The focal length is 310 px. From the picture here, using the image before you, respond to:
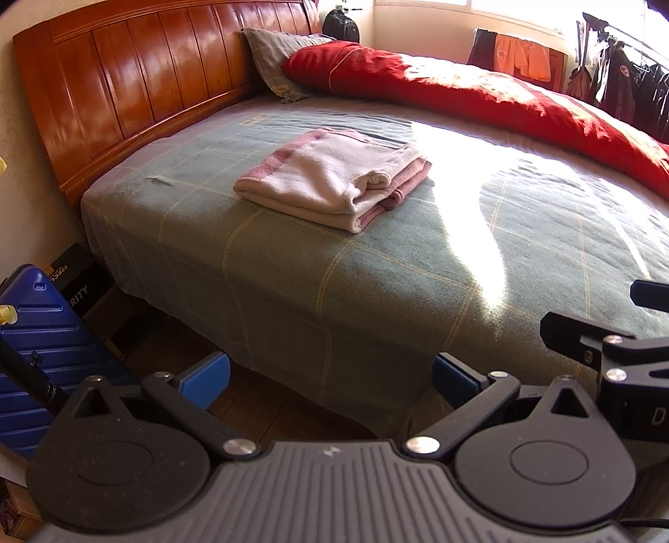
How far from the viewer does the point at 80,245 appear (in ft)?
2.408

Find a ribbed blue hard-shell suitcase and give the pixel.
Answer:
(38,334)

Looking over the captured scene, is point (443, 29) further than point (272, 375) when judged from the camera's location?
Yes

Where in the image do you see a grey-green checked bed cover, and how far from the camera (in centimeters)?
(376, 284), 33.6 centimeters

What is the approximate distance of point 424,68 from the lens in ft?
2.782

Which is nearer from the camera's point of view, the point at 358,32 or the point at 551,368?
the point at 551,368

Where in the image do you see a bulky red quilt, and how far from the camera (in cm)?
(502, 96), 71.1 cm

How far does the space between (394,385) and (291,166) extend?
34.9cm

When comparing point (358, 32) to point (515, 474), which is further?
point (358, 32)

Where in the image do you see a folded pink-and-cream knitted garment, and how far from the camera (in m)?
(335, 184), 0.397 m

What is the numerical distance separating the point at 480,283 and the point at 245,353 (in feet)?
1.332

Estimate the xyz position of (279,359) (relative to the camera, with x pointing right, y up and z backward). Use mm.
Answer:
(-82, -125, -483)

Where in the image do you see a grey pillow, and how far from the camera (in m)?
(276,59), 0.957 m

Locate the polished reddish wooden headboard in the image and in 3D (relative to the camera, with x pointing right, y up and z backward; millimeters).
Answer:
[138,84], at (-574, 589, -655)

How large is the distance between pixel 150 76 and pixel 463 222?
0.957 meters

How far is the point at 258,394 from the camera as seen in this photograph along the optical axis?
80.4 centimetres

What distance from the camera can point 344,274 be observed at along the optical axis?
35.0 cm

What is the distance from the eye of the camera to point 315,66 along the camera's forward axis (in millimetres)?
938

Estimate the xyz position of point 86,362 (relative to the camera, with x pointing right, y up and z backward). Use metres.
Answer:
(-0.506, -0.167, -0.480)

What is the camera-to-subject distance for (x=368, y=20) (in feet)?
6.149

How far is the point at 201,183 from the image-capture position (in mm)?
513

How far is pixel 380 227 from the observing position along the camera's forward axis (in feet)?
1.296

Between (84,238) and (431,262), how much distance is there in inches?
38.39
